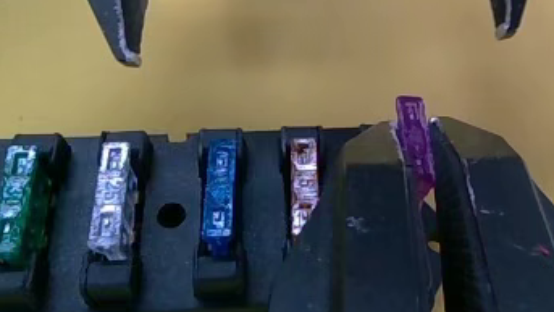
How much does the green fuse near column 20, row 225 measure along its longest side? 19 millimetres
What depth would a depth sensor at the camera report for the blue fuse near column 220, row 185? 107 millimetres
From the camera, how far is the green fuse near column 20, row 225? 103 millimetres
